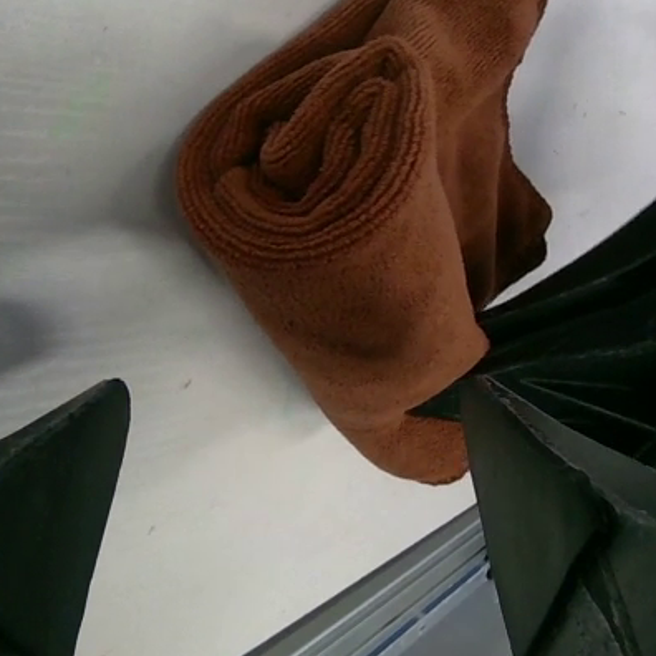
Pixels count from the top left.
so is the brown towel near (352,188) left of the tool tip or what No.
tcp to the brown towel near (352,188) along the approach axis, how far Around 29 mm.
